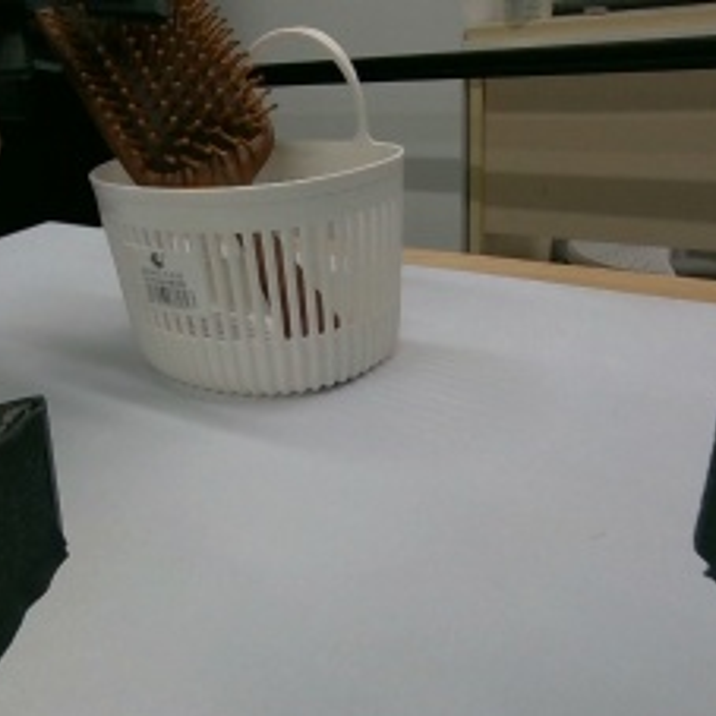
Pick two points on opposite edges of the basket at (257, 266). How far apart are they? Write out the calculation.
Real size ≈ 14.1 cm
Edges: (113, 260), (402, 181)
Size in the image = √((402 − 113)² + (260 − 181)²) = 300 px
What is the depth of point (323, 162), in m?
0.366
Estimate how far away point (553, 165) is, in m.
1.400
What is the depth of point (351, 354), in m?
0.328
